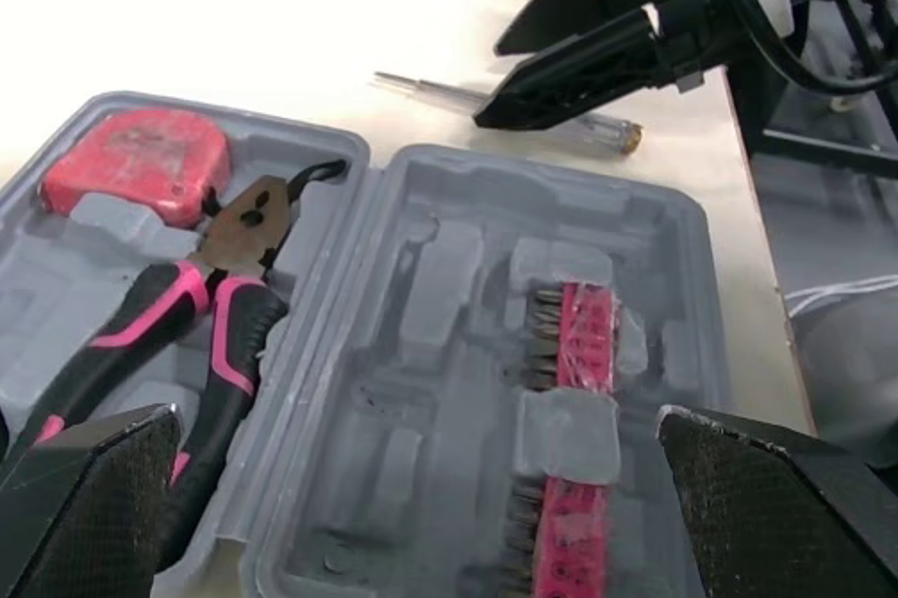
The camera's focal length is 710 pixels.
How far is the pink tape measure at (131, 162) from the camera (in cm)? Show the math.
True span ≈ 6.1 cm
Edge pixels: (65, 155), (228, 174)
Span in the image = sqrt((228 - 65)^2 + (174 - 155)^2) = 164 px
Distance from the camera = focal length * true span / span in the image = 710 * 6.1 / 164 = 26.4 cm
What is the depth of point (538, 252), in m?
0.247
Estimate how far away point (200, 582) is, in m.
0.176
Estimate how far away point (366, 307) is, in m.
0.226
